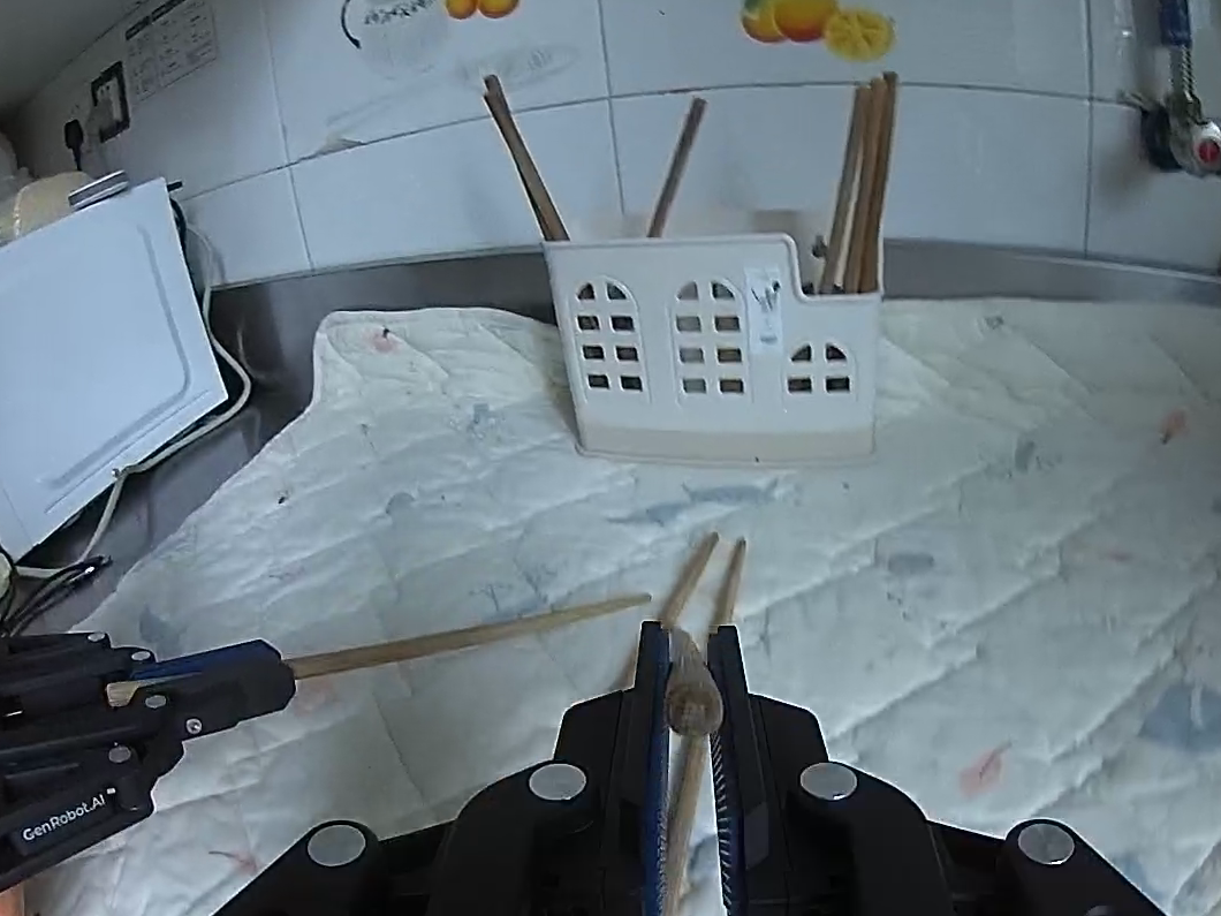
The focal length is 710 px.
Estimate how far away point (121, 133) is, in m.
0.572
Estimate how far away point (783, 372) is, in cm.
40.1
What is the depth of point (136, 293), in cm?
48.8
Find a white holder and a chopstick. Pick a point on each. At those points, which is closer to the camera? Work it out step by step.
White holder: at (703, 353), depth ≈ 40.2 cm
Chopstick: at (510, 128), depth ≈ 33.4 cm
Comparison: 33.4 < 40.2
Closer: chopstick
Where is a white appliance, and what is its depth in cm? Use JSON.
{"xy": [82, 320], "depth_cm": 43.7}
